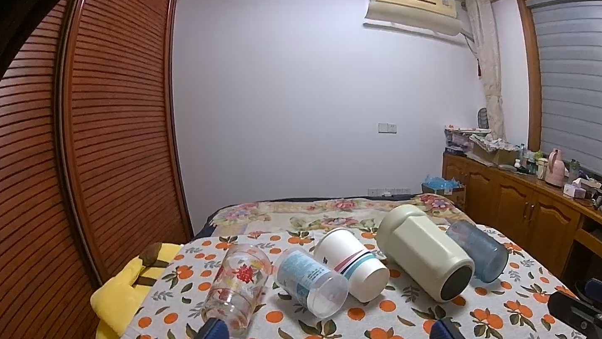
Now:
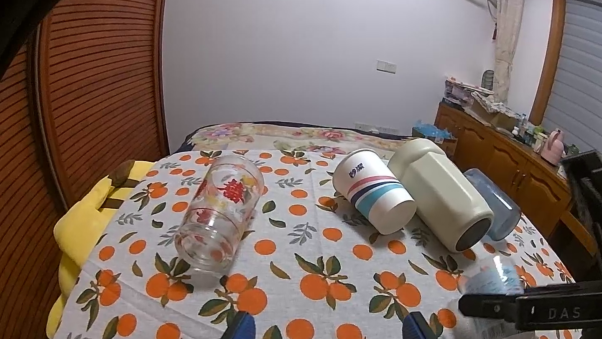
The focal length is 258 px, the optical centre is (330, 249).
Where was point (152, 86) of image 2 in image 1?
[171, 170]
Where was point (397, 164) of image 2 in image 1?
[384, 233]
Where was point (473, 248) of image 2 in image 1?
[462, 294]
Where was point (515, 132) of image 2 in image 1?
[517, 165]
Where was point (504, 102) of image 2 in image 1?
[502, 137]
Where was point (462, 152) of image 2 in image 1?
[473, 198]
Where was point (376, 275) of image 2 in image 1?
[367, 332]
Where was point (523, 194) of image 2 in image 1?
[535, 225]
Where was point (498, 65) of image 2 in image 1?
[489, 101]
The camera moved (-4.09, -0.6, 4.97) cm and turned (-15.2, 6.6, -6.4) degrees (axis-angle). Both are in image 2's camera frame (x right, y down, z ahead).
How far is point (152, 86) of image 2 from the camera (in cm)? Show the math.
Same point in image 1: (171, 170)
Lens distortion: too large to triangulate
Depth ~ 75.5 cm
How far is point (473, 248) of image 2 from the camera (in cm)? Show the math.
Same point in image 1: (462, 294)
Lens distortion: too large to triangulate
Depth ~ 29.5 cm
